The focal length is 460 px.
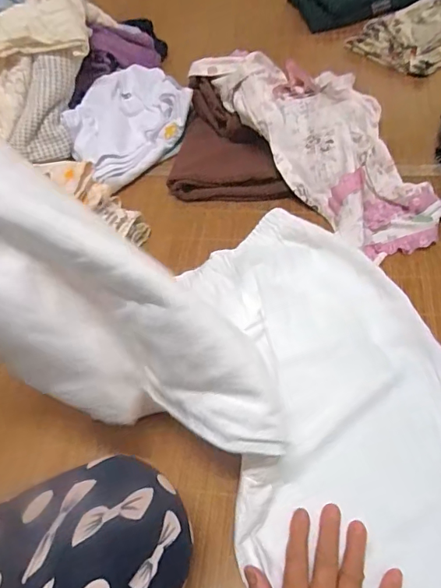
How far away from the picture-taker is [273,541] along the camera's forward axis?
41.3 centimetres

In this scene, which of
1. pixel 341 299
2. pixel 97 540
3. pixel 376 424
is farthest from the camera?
pixel 341 299

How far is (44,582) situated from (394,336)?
42.2 cm

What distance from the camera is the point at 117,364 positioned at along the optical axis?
1.315ft

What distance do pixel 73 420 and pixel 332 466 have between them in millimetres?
295

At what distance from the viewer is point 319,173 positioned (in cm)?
66.9

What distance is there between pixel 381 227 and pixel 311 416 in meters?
0.299

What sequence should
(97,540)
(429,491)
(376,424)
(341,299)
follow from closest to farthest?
1. (97,540)
2. (429,491)
3. (376,424)
4. (341,299)

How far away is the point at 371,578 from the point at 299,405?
0.592ft

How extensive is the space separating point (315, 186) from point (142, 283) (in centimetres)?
41.8

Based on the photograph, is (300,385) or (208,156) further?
(208,156)

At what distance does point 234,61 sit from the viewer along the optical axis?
2.645 ft

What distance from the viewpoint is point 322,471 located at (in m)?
0.452

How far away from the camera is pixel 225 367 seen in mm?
369

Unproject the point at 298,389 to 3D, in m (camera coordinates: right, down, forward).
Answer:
(0.090, 0.110, 0.518)

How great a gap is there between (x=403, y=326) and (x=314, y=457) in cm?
19.0

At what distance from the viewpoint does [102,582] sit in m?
0.302

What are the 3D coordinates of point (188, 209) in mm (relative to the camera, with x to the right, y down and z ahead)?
(-50, -132, 741)

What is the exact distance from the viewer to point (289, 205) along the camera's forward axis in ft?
2.330

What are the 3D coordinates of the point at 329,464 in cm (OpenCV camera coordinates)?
(11.3, 17.6, 45.6)

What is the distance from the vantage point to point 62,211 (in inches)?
13.14

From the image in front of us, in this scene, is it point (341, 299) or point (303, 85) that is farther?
point (303, 85)

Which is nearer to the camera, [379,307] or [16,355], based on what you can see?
[16,355]
